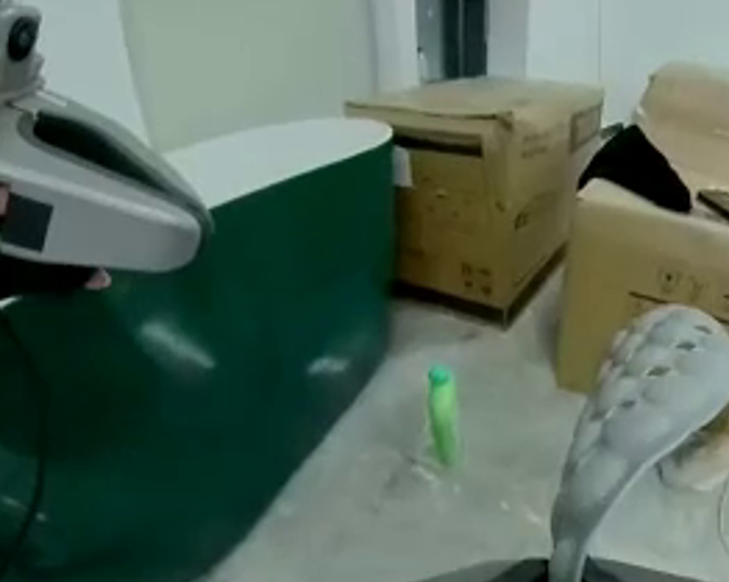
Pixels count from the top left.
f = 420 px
What's the as-the-crow-flies distance from the surface at (552, 299) to the surface at (588, 34), in centimetres?
Answer: Approximately 202.5 centimeters
Can you tell how far the surface at (552, 299) is from the camera, in centimetres?
Answer: Approximately 114.0 centimeters
how far apart the surface at (201, 419) and the surface at (538, 76)
Use centimetres.
Answer: Approximately 213.3 centimeters
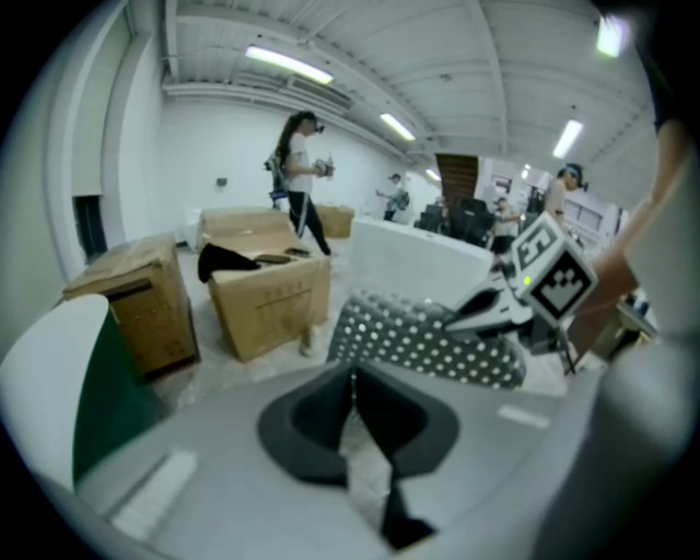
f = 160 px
What's the as-the-crow-flies distance from the surface at (218, 159) to the surface at (359, 150), in centimetres?
Answer: Approximately 329.4 centimeters
Can you tell how far the surface at (267, 144) is from the camera, in centimetres?
Answer: Approximately 233.8 centimeters
how far apart the surface at (351, 161) and the surface at (303, 363)
Use centimetres.
Answer: Approximately 453.5 centimeters
